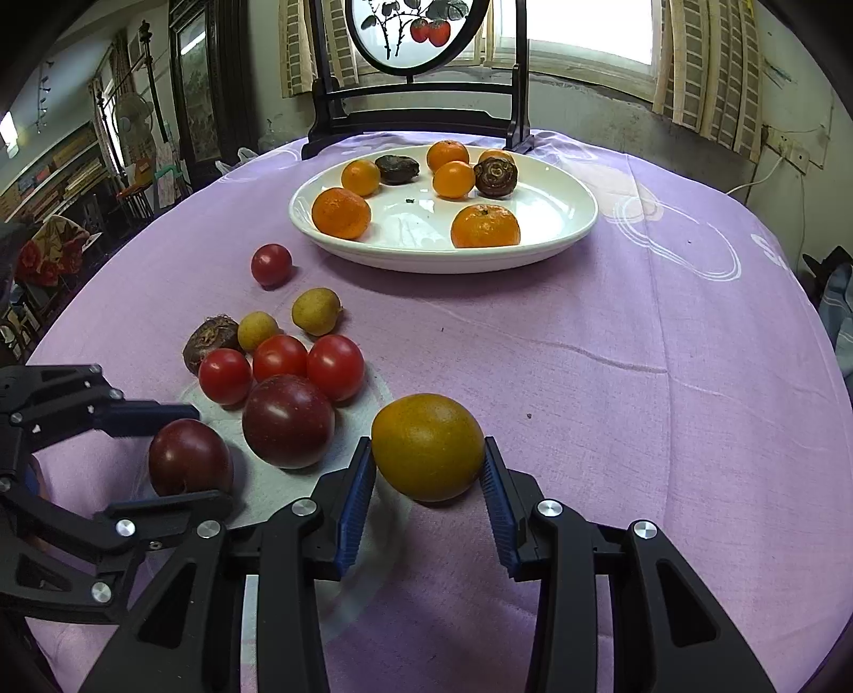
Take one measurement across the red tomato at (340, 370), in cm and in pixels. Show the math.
Real size: about 3.0 cm
Edge pixels: (314, 343), (359, 389)
Size in pixels = sqrt((359 - 314)^2 + (389 - 343)^2) = 64 px
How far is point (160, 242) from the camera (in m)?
0.298
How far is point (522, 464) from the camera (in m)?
0.129
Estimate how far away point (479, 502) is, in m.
0.120
